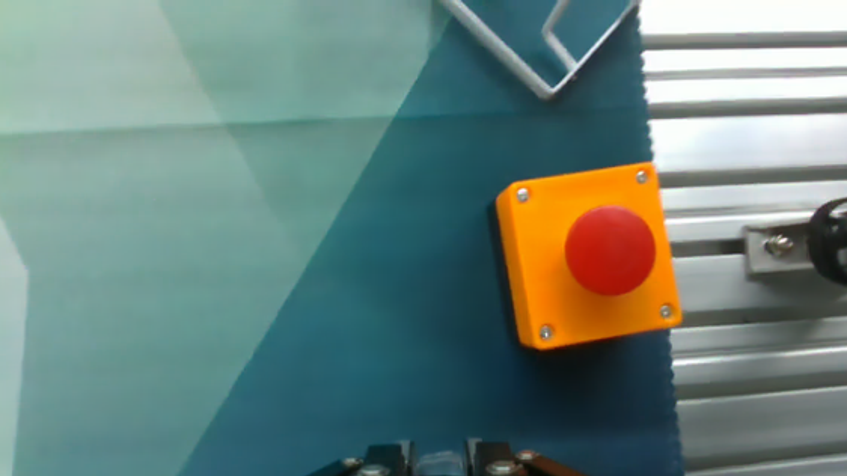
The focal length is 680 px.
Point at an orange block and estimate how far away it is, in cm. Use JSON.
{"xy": [582, 219], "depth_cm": 29.4}
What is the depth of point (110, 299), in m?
0.35
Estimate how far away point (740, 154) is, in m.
0.40
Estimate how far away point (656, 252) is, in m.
0.32
